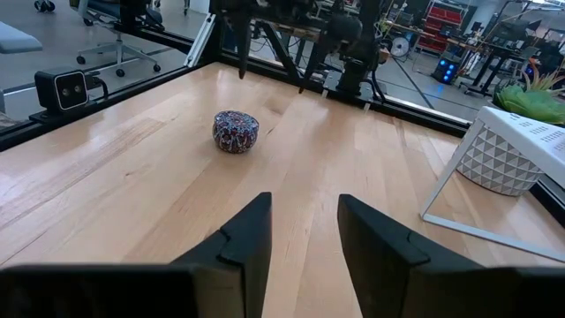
depth from camera for the spot at pixel (453, 105)
Give it in centimetres. Answer: From where the picture was taken, the spot at pixel (453, 105) is about 331.8 cm away.
distance camera the spot at pixel (33, 26)
Give it in centimetres. Answer: From the viewpoint of this photo, the spot at pixel (33, 26) is 274.4 cm away.
Depth reading at the spot at pixel (201, 29)? Give it in centimetres. Answer: The camera's distance to the spot at pixel (201, 29) comes out to 68.5 cm.
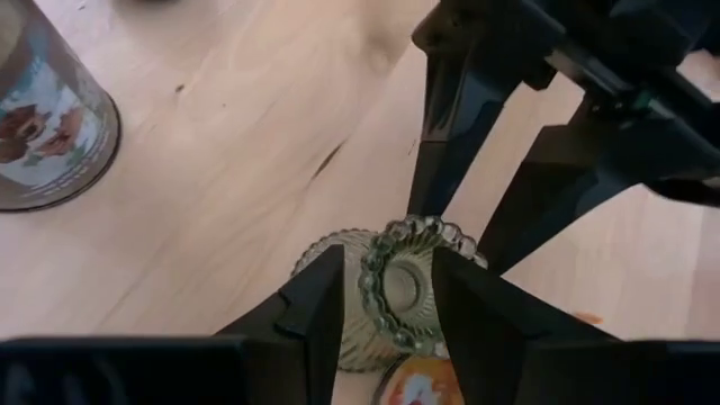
depth from camera for the spot at pixel (122, 285)
Give it in centimetres. Answer: From where the picture was taken, the spot at pixel (122, 285) is about 15.8 cm away.
distance camera the spot at pixel (638, 63)
Give it in centimetres. Answer: From the viewpoint of this photo, the spot at pixel (638, 63) is 10.9 cm away.
Depth reading at the spot at pixel (87, 197)? Give it in centimetres. Answer: The camera's distance to the spot at pixel (87, 197) comes out to 16.6 cm.
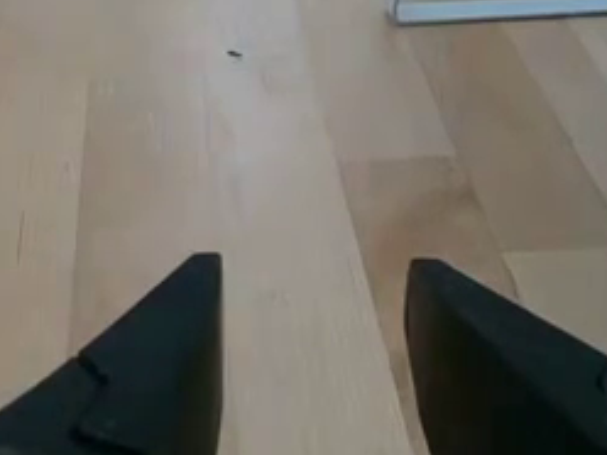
depth from camera for the spot at pixel (566, 243)
Give it in centimetres. Answer: From where the picture was taken, the spot at pixel (566, 243) is about 27.6 cm away.
distance camera the spot at pixel (422, 245)
Give it in centimetres. Answer: From the viewpoint of this photo, the spot at pixel (422, 245) is 26.9 cm away.
Depth reading at the spot at pixel (160, 33)? Give it in centimetres. Answer: The camera's distance to the spot at pixel (160, 33) comes out to 34.2 cm.
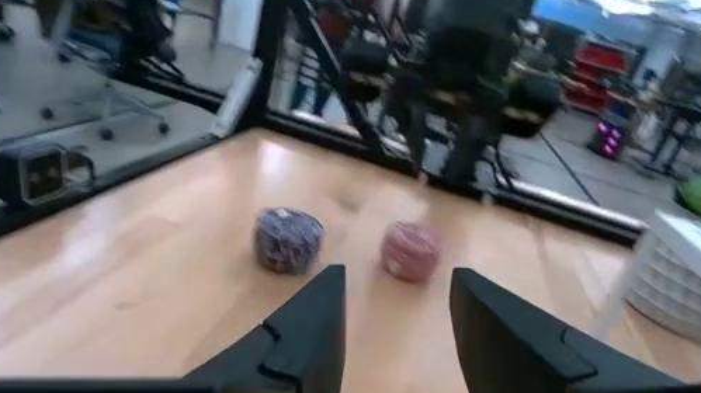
depth from camera for the spot at pixel (569, 305)
Give it in centimetres. Answer: From where the picture was taken, the spot at pixel (569, 305) is about 48.2 cm away.
distance camera the spot at pixel (233, 111)
Give it in centimetres. Answer: From the viewpoint of this photo, the spot at pixel (233, 111) is 72.5 cm away.
Depth reading at the spot at pixel (186, 194)? Give it in centimetres. Answer: The camera's distance to the spot at pixel (186, 194) comes out to 49.9 cm.
